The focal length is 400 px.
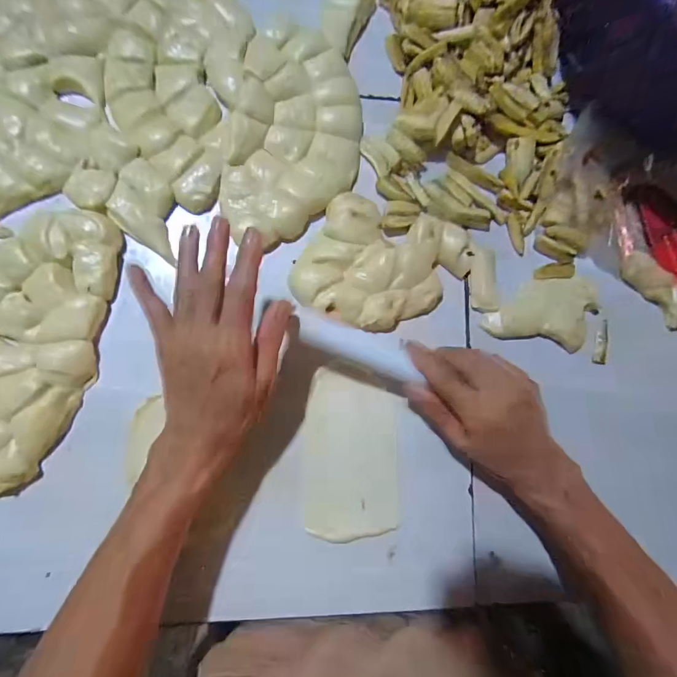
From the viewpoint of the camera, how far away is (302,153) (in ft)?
1.26

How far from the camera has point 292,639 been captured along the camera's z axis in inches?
13.24

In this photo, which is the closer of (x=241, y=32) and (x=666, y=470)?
(x=241, y=32)

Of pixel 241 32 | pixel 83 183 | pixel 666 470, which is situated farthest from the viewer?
pixel 666 470

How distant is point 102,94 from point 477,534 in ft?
1.78

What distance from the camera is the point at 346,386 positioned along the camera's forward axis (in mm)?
378

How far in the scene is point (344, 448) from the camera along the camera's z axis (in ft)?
1.23

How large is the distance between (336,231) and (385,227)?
5.3cm

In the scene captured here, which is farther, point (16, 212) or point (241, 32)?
point (241, 32)

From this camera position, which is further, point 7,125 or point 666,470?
point 666,470

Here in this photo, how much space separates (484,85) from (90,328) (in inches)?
17.01

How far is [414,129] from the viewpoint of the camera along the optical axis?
38.8cm

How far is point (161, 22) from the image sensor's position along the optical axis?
0.39 m

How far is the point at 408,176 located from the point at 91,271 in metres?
0.31

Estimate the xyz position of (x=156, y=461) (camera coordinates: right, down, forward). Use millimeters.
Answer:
(-127, 86, 278)

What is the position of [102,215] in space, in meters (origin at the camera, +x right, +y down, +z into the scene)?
(-0.213, -0.111, 0.359)

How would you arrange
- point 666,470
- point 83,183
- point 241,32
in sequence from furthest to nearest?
1. point 666,470
2. point 241,32
3. point 83,183

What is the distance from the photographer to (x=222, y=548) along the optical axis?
40.0 cm

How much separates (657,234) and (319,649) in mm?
502

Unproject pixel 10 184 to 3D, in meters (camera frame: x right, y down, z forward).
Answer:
(-0.289, -0.136, 0.351)

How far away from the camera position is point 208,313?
271mm

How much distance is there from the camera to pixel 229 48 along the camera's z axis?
39.2cm

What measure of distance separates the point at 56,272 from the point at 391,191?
31.2cm
